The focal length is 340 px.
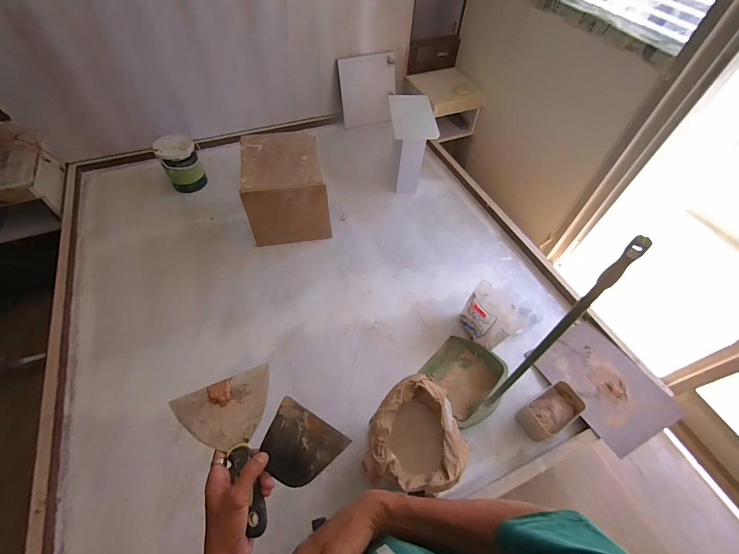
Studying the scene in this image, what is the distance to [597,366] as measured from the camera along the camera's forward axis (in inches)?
46.81

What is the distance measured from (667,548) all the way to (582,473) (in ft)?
1.05

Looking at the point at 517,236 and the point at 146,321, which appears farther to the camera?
the point at 517,236

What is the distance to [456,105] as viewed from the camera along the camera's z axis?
2.18m

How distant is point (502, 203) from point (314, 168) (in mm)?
1353

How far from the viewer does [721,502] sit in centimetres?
131.9

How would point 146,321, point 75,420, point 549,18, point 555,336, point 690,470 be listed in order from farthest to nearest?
point 549,18, point 690,470, point 146,321, point 75,420, point 555,336

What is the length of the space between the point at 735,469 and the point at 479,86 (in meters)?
2.19

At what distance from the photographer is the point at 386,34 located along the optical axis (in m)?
1.87

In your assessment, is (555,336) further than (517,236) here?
No

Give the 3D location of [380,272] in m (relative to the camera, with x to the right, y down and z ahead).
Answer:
(0.045, -0.020, 1.418)

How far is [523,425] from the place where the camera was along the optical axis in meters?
1.06

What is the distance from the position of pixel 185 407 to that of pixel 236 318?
0.83 meters

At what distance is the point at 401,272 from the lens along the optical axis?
142.8 centimetres

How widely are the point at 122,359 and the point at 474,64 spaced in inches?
90.26

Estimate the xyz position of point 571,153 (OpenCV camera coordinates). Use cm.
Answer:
(97.3, -59.7, 162.3)

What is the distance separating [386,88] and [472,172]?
79.8cm

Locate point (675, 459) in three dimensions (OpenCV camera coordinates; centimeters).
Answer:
(125.6, 75.1, 138.2)

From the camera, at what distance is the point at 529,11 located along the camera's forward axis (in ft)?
5.37

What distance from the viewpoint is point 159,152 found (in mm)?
1535

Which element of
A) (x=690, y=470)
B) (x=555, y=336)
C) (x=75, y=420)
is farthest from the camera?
(x=690, y=470)

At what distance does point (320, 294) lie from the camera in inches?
52.35

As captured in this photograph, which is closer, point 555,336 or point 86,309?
point 555,336
